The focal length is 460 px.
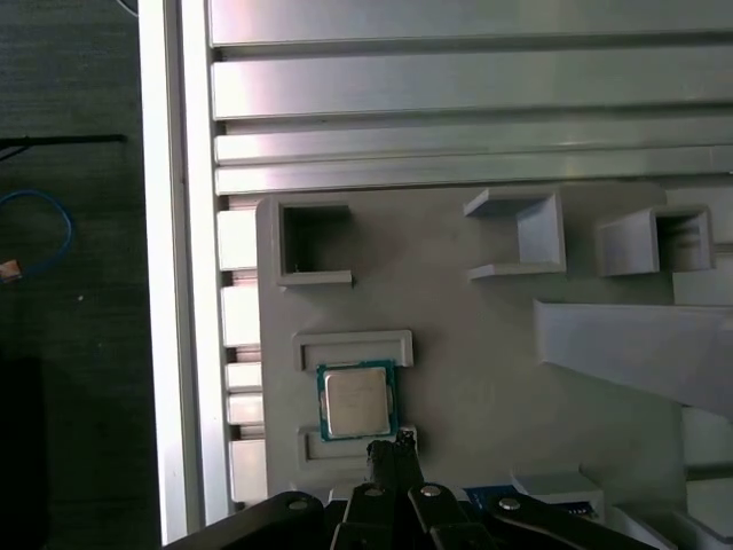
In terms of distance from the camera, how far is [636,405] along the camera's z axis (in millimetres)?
238

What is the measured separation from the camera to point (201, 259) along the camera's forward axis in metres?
0.24

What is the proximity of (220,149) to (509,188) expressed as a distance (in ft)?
0.49

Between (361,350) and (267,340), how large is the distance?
4.9 cm

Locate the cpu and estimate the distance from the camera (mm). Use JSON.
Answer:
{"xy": [355, 401], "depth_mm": 218}

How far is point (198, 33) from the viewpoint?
241mm

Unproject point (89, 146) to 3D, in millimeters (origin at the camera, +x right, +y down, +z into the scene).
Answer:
(-675, -332, 1103)

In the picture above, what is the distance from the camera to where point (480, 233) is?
236 millimetres

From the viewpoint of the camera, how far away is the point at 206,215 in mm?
239

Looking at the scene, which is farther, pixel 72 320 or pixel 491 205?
pixel 72 320

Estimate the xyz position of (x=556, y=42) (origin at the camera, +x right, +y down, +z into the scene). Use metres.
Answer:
(0.107, -0.133, 0.250)

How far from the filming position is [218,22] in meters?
0.24

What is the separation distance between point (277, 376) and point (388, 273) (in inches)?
3.03

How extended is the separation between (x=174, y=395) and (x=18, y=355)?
3.674 feet

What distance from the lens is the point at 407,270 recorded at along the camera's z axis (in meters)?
0.23

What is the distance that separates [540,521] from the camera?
10.2 cm

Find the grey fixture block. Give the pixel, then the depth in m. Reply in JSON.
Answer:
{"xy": [482, 345], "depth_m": 0.234}

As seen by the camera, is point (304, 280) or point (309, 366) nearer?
point (304, 280)

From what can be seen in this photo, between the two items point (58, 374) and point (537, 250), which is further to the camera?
point (58, 374)
